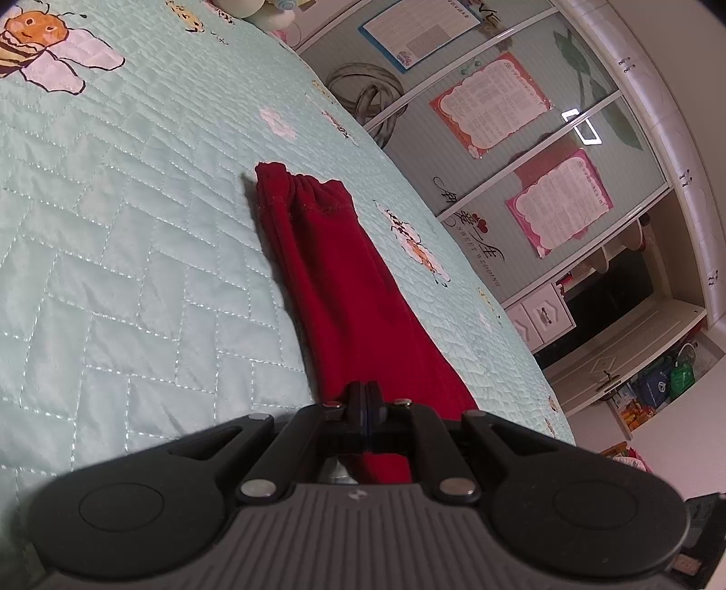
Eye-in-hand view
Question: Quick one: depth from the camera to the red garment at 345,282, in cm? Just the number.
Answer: 17.9

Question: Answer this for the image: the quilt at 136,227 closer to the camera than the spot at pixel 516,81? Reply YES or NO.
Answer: YES

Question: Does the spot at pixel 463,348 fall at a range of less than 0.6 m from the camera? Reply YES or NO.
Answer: YES

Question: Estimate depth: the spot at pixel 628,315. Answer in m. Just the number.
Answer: 2.573

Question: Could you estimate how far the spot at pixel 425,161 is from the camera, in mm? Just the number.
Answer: 1832

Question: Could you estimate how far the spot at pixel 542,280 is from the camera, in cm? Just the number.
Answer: 191.4

